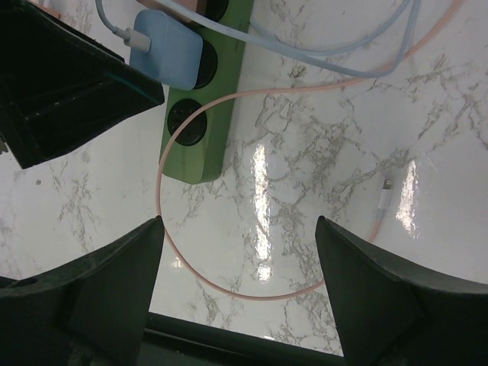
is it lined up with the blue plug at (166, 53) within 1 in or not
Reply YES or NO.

NO

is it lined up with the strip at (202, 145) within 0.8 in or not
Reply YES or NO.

NO

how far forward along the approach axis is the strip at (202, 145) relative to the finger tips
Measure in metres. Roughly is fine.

About 0.09 m along the axis.

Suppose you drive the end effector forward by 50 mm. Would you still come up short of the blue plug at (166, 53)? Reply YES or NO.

YES

